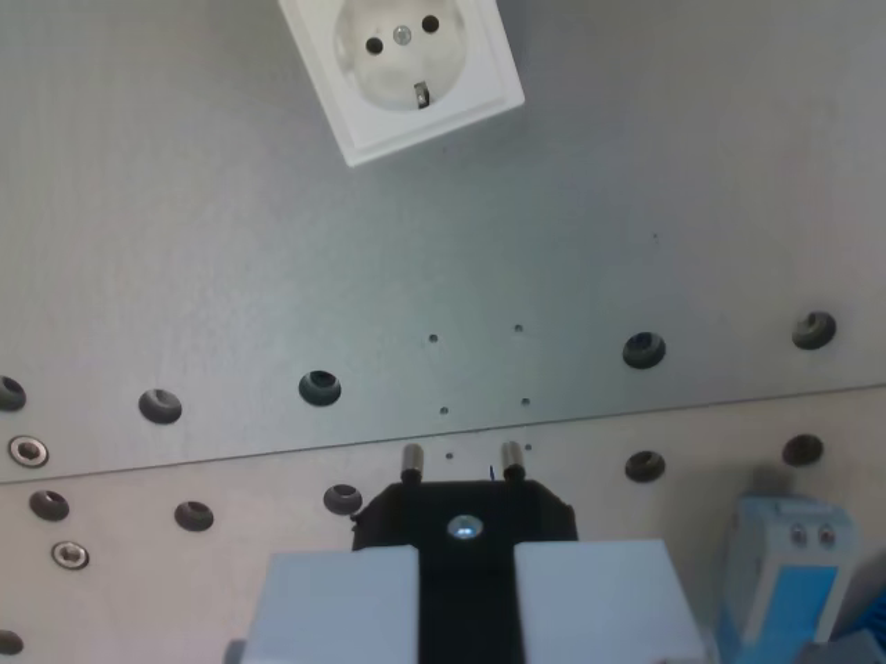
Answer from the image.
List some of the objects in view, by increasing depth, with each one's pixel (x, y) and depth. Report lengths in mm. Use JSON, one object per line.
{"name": "white power socket", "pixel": [388, 76], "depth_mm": 275}
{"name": "blue and white device", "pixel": [789, 567], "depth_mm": 368}
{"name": "blue object", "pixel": [798, 599], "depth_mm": 377}

